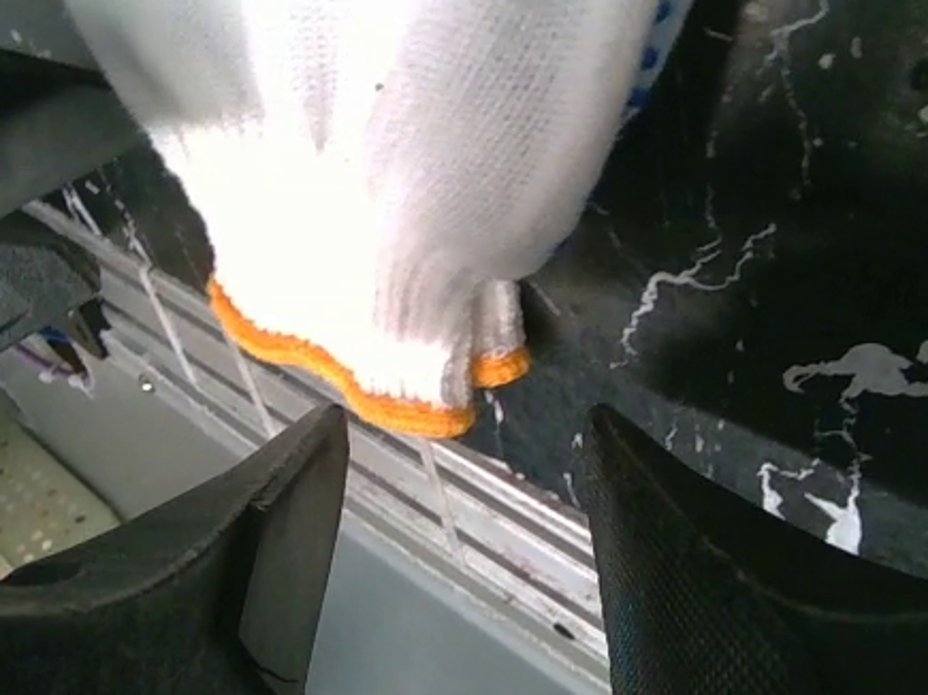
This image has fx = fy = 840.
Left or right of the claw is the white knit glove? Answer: left
